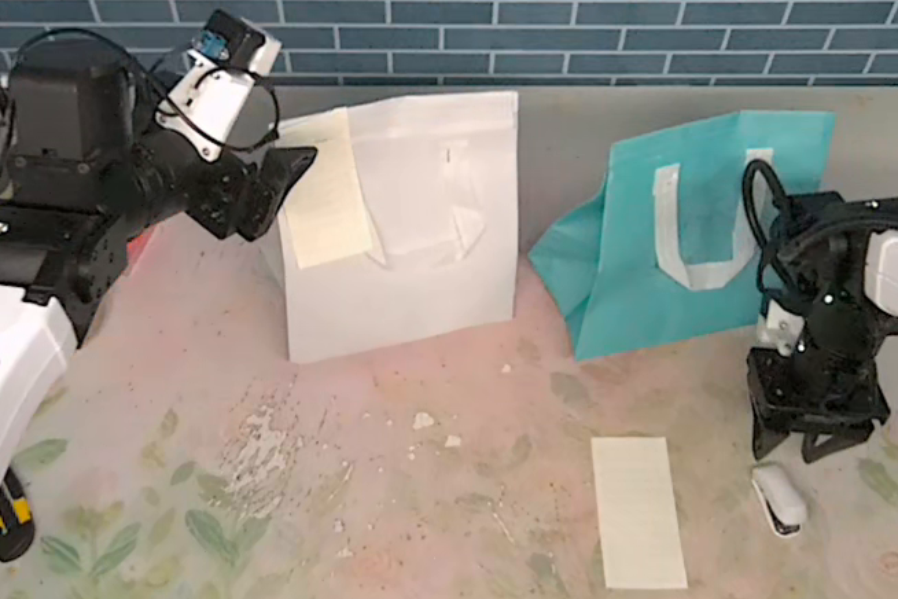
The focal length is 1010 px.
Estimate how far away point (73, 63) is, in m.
0.570
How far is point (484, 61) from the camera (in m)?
1.242
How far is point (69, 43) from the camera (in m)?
0.605
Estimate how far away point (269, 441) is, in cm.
95.3
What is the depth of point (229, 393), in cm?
98.5
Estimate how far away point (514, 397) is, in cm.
99.0
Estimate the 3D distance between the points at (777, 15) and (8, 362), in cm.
96.8
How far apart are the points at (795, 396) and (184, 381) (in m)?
0.564
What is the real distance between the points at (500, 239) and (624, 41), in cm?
37.4
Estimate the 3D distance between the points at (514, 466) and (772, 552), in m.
0.237
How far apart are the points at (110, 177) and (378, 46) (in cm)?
62.6
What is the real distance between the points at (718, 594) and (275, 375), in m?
0.448
